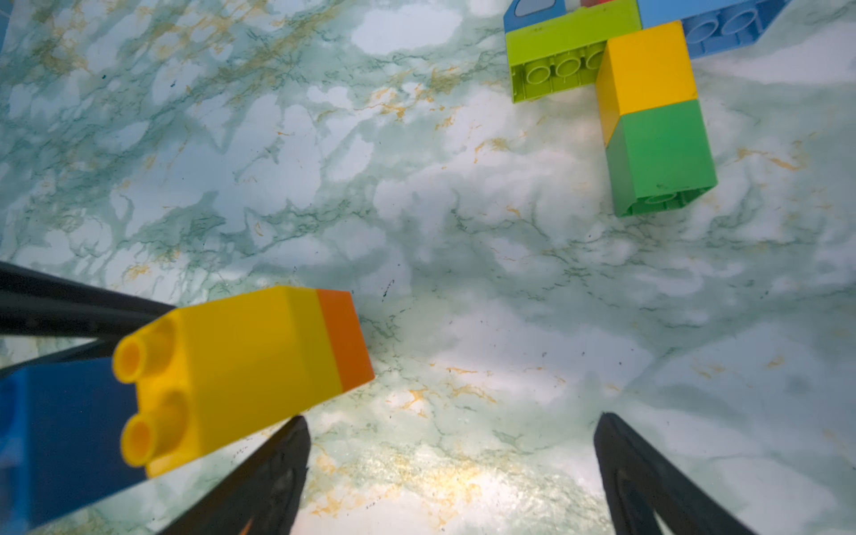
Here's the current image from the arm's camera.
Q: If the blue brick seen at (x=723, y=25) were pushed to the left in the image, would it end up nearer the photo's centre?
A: Yes.
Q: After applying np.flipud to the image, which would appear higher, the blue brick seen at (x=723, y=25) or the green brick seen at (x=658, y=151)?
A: The green brick.
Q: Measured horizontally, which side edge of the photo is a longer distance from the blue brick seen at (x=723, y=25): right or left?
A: Left.
